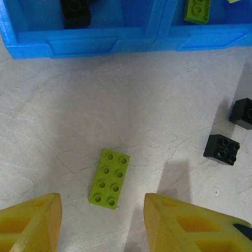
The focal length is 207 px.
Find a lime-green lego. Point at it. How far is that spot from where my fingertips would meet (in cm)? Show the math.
Where the fingertips would meet: pixel (102, 204), depth ≈ 9.3 cm
Lime-green lego: pixel (109, 177), depth ≈ 23.3 cm
Ahead = object depth - fingertip depth = 23.3 - 9.3 = 14.0 cm
Right of the fingertips ≈ 0.9 cm
Down from the fingertips ≈ 2.2 cm
Distance = sqrt(ahead^2 + right^2 + down^2) = sqrt(14.0^2 + 0.9^2 + 2.2^2) = 14.2 cm
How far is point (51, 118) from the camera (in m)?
0.25
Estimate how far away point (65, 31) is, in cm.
20.3
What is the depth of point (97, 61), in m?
0.26
